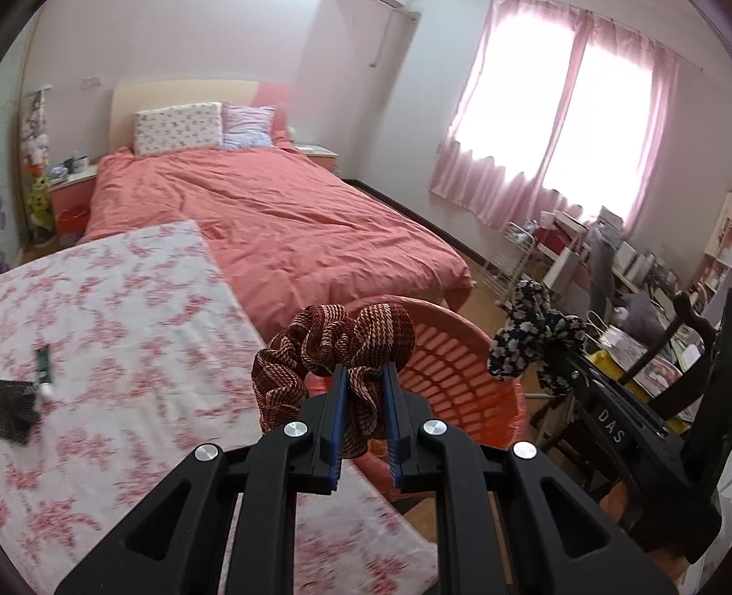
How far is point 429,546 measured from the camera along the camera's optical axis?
159 mm

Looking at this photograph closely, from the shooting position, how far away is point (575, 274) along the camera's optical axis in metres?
1.464

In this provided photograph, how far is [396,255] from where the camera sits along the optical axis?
1.048 meters

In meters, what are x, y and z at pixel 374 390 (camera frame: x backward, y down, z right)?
(-0.112, 0.037, 0.003)

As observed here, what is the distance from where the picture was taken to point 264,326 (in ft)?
2.174

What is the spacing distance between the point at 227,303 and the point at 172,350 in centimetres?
8.8

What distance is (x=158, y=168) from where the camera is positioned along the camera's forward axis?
1.246 metres

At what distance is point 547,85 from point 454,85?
2.966 feet

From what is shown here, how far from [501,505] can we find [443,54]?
10.426 feet

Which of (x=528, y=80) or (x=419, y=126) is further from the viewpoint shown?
(x=419, y=126)

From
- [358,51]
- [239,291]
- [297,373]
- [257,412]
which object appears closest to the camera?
[297,373]

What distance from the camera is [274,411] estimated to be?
122mm

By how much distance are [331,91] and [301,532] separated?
3.050m

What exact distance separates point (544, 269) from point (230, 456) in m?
2.132

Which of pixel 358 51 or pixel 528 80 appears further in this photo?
pixel 358 51

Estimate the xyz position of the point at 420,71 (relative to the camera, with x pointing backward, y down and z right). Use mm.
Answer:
(-2264, -2263, 543)

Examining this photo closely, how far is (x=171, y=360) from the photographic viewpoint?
0.742 ft

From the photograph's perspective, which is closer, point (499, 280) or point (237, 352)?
point (237, 352)

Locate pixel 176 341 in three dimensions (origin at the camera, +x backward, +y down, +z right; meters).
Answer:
(-0.243, 0.043, -0.187)

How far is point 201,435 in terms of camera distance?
0.185m

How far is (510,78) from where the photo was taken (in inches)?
66.03

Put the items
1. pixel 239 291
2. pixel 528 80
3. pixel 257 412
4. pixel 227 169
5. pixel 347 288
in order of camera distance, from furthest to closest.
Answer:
pixel 528 80 > pixel 227 169 > pixel 347 288 > pixel 239 291 > pixel 257 412

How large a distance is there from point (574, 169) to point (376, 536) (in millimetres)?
2360
